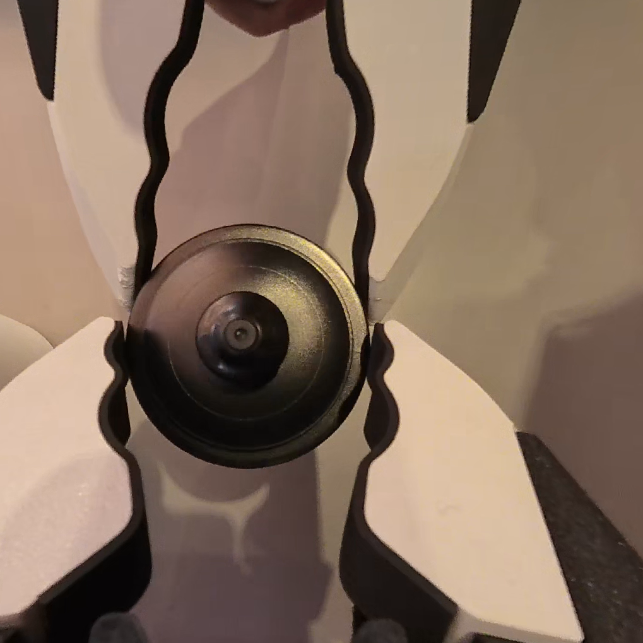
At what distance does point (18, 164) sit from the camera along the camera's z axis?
0.896 ft

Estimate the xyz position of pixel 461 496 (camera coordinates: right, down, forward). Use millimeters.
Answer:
(21, 27, 80)

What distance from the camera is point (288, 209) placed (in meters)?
0.286

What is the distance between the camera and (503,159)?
1.004 feet

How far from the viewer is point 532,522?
0.252 ft

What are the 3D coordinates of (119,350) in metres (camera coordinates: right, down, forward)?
(-0.049, 0.007, 0.116)

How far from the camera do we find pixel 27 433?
80 millimetres

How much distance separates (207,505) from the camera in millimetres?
251

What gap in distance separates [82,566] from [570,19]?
376 millimetres

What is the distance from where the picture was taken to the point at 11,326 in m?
0.220

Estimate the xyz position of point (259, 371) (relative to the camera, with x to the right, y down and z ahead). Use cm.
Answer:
(-1.6, 1.3, 12.0)

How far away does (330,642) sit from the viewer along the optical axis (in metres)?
0.246

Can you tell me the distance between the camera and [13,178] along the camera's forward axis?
0.271 metres
